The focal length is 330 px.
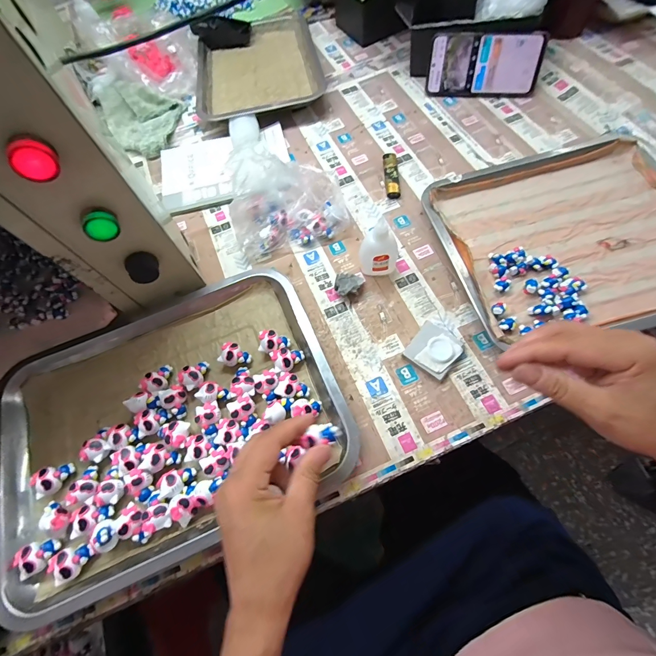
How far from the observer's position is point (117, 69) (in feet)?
1.940

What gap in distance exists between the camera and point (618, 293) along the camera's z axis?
1.240 feet

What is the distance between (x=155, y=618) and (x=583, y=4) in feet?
3.577

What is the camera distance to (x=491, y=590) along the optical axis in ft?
1.185

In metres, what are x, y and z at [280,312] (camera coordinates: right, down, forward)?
(-0.058, -0.019, 0.405)

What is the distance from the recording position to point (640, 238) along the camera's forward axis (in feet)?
1.313

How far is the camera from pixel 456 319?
0.389m

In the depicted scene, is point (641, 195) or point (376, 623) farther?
point (641, 195)

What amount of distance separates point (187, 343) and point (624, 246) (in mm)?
534

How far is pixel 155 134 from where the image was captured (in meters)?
0.546

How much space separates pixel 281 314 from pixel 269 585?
26.4 cm

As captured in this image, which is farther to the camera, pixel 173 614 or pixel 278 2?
pixel 278 2

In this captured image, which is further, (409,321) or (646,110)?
(646,110)

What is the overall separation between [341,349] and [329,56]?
569mm

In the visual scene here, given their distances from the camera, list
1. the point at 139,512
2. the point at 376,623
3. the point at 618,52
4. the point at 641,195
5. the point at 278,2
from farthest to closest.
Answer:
the point at 278,2, the point at 618,52, the point at 641,195, the point at 376,623, the point at 139,512

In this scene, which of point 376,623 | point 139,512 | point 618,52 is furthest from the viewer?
point 618,52

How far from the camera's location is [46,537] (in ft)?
1.034

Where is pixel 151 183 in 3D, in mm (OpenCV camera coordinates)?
(-277, -226, 525)

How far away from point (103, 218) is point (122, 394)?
19.5cm

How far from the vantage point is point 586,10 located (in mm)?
492

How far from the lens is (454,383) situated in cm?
35.8

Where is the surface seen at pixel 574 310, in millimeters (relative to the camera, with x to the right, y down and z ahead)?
(270, -20, 366)

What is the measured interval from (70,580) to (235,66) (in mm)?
775
